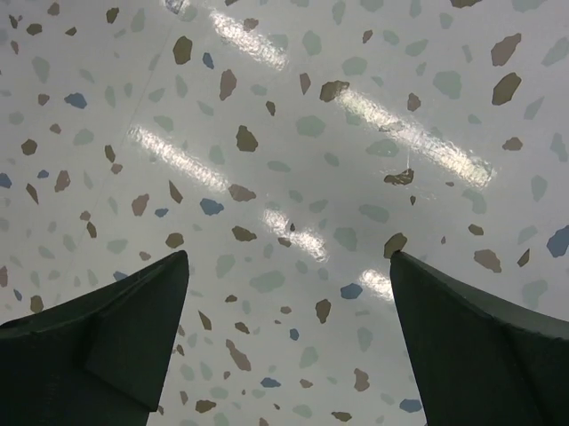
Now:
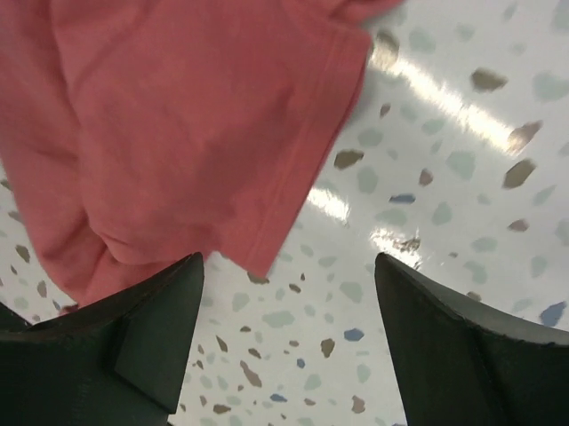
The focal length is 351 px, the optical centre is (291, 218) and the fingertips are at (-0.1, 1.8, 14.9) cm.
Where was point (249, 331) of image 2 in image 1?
[235, 300]
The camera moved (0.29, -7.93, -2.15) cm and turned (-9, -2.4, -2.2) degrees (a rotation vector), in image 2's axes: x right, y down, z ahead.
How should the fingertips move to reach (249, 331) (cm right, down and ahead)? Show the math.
In image 1: (235, 300)
Lens distortion: small
Corrected for the turn = (235, 300) rotated by (9, 2.4, 2.2) degrees = (249, 241)
Parallax in y = 241 − 331 = -90 px
Pixels from centre = 241 − 218 = 23 px
Depth = (focal length × move down − pixels from centre × move ahead) / parallax = (351 × (-7.93) − 23 × (-2.15)) / (-90) = (-2783.43 − (-49.45)) / (-90) = -2733.98 / (-90) = 30.4 cm
Right of the camera = (x − centre x) × depth / focal length = (249 − 291) × 30.4 / 351 = -3.6 cm
Down from the camera = (y − centre y) × depth / focal length = (331 − 218) × 30.4 / 351 = 9.8 cm
Offset = (right, down, depth) − fingertips = (-3.6, 9.8, 30.4) − (-0.1, 1.8, 14.9) = (-3.5, 8.0, 15.5) cm
Would the fingertips close on that exact spot? no
